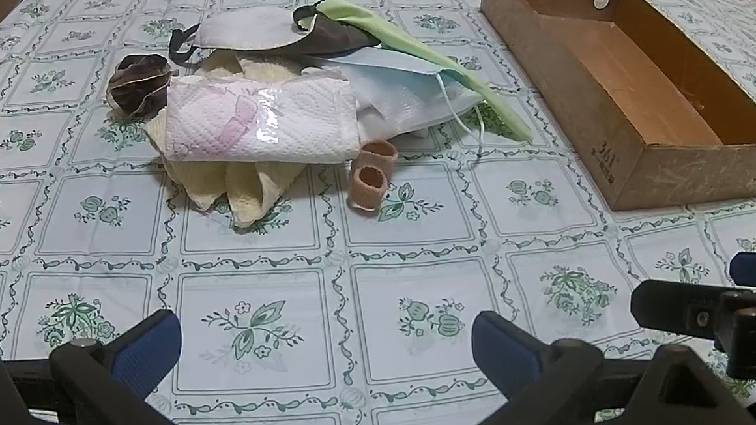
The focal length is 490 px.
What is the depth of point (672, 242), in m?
0.300
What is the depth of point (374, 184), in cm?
31.0
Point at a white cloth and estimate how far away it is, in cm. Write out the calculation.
Position in the image: (302, 120)
Edge pixels: (152, 119), (356, 119)
Span in pixels = 356 - 152 = 204 px
Actual span ≈ 13.5 cm
Depth = focal length × actual span / span in pixels = 490 × 13.5 / 204 = 32.4 cm
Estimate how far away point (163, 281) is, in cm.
27.1
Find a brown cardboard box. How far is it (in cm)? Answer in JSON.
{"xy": [660, 126], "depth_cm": 40.0}
